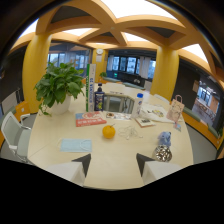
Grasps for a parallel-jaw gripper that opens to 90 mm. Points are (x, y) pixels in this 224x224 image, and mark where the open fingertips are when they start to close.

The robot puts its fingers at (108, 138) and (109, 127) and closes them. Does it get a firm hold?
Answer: Yes

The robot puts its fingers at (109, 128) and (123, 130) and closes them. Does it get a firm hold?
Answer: No

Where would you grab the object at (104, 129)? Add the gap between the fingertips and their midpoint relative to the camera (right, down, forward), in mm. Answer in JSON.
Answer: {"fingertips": [[101, 132], [116, 132]], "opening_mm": 84, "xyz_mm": [-18, 110, 479]}

